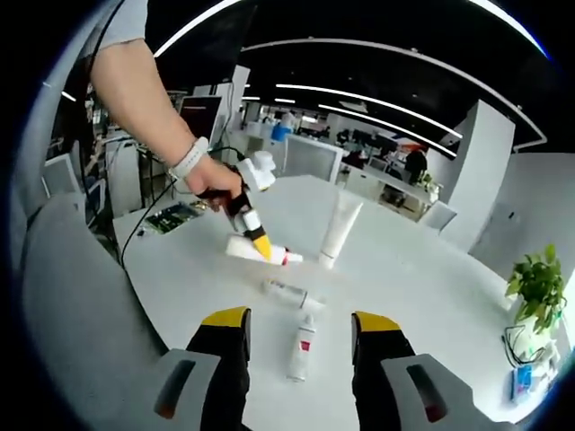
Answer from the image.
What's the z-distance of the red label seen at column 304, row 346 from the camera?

22.7 centimetres

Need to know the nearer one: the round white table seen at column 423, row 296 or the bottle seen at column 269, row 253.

The bottle

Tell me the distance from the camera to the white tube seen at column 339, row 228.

39.9 centimetres

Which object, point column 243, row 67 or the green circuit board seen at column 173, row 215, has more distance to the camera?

Point column 243, row 67

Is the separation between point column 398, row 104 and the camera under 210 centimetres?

No

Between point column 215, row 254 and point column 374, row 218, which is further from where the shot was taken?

Point column 374, row 218

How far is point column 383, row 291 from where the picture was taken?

41.2 centimetres

